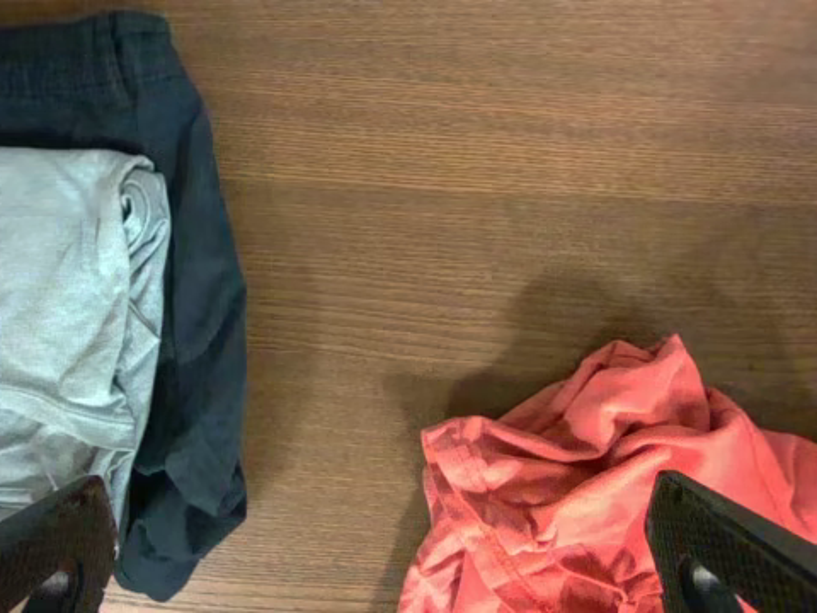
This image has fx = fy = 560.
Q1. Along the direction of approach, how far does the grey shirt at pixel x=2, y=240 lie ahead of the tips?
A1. About 20.8 cm.

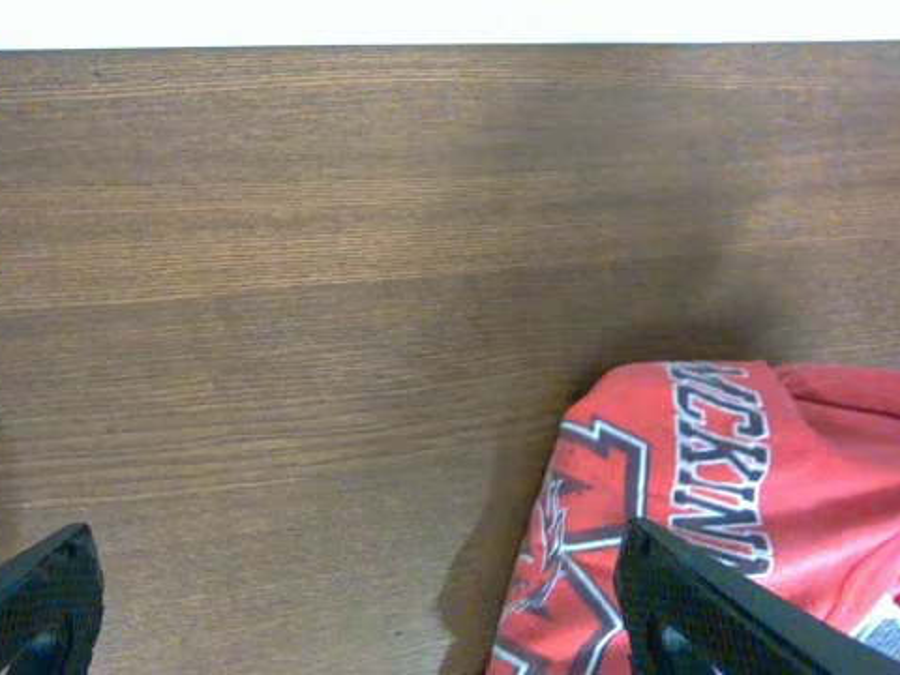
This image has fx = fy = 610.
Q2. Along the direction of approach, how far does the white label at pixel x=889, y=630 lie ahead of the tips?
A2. About 13.0 cm.

